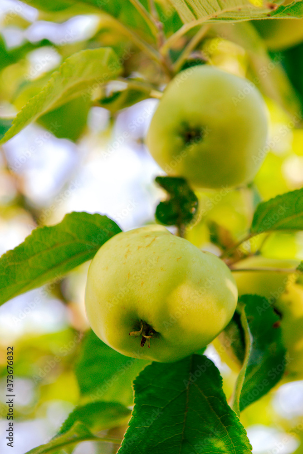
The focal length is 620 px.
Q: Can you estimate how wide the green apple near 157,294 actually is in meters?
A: To fit around the green apple near 157,294, the fingers should spread 0.062 m.
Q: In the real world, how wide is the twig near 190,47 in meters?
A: To fit around the twig near 190,47, the fingers should spread 0.004 m.
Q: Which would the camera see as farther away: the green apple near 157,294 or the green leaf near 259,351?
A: Between the green leaf near 259,351 and the green apple near 157,294, the one that lies farther from the camera is the green leaf.
